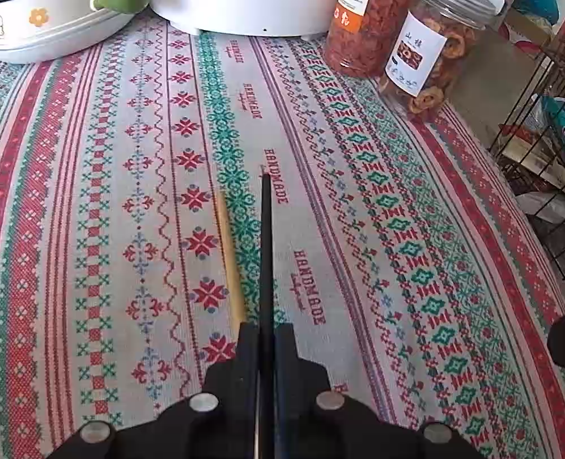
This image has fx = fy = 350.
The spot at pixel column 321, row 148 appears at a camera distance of 8.7 inches.
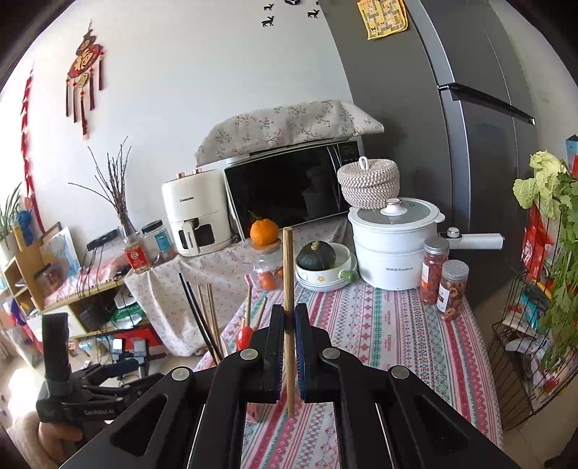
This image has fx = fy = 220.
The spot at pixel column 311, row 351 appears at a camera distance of 3.3 inches.
